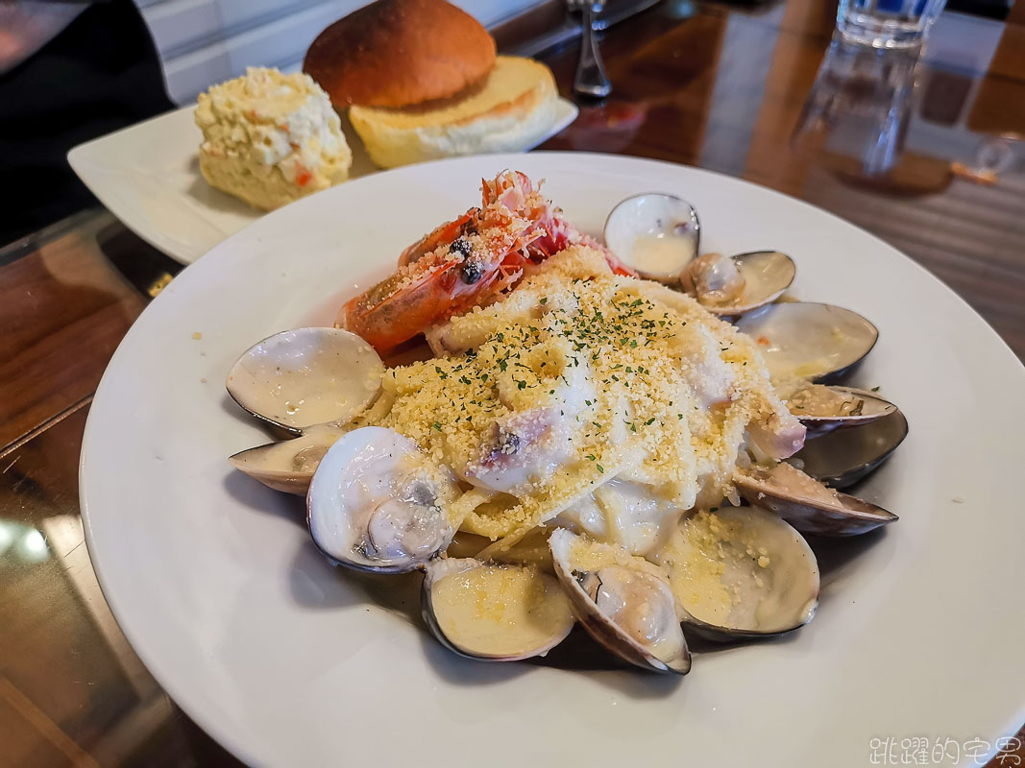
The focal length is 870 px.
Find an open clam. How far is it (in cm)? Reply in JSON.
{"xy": [743, 574], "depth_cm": 23.0}
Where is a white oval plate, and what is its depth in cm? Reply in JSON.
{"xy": [179, 188], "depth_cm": 35.2}
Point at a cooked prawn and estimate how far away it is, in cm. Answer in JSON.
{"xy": [464, 263], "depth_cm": 26.6}
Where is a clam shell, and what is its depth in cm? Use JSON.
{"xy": [506, 612], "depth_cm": 21.3}
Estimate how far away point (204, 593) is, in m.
0.198
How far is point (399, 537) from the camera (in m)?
0.220
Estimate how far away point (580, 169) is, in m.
0.343
